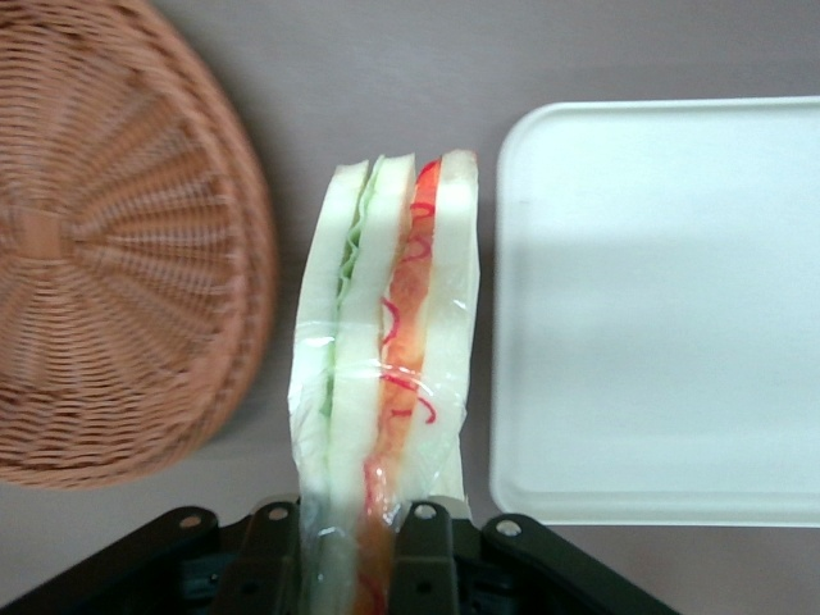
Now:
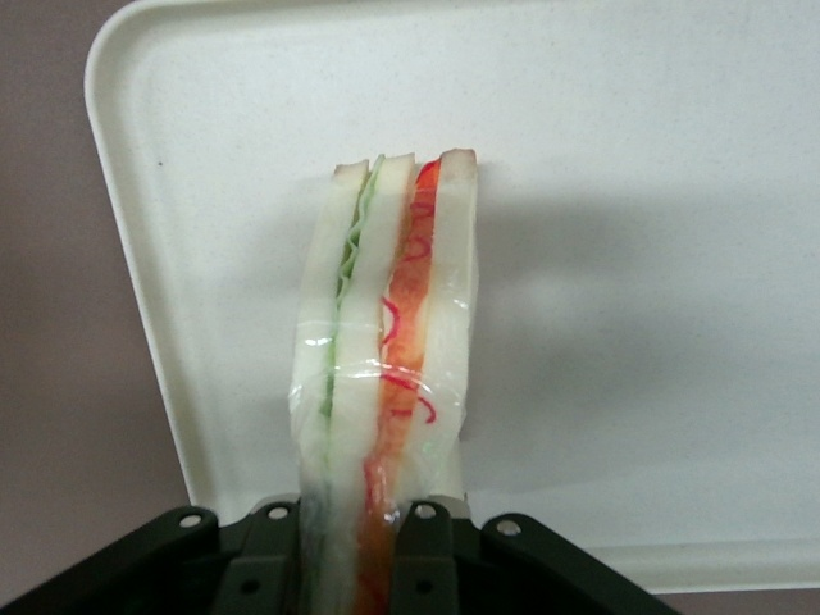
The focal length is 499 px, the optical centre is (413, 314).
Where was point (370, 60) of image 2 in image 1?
[680, 146]
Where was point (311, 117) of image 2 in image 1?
[634, 178]
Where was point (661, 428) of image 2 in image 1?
out of view
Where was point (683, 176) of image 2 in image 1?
out of view
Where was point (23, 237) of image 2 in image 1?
hidden
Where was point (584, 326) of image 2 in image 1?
[789, 328]
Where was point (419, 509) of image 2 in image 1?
on the gripper
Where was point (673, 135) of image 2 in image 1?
out of view
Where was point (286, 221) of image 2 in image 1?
[600, 244]
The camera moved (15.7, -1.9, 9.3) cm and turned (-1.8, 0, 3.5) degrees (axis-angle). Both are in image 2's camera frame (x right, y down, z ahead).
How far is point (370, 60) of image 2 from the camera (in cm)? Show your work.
Match in image 1: (680, 146)
Lens distortion: small
With the camera's turn undone = (680, 146) rotated by (1.8, 0, -3.5) degrees = (672, 112)
Parallax in x = 672 − 370 = 302 px
Pixels from centre = 672 − 413 = 259 px
Depth = (focal length × move right − pixels from centre × move ahead) ÷ parallax = (499 × 15.7 − 259 × 9.3) ÷ 302 = (7834.3 − 2408.7) ÷ 302 = 5425.6 ÷ 302 = 18.0 cm
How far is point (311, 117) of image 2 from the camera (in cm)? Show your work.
Match in image 1: (634, 178)
Lens distortion: small
With the camera's turn undone = (634, 178) rotated by (1.8, 0, -3.5) degrees = (627, 148)
Parallax in x = 627 − 311 = 316 px
Pixels from centre = 627 − 413 = 214 px
Depth = (focal length × move right − pixels from centre × move ahead) ÷ parallax = (499 × 15.7 − 214 × 9.3) ÷ 316 = (7834.3 − 1990.2) ÷ 316 = 5844.1 ÷ 316 = 18.5 cm
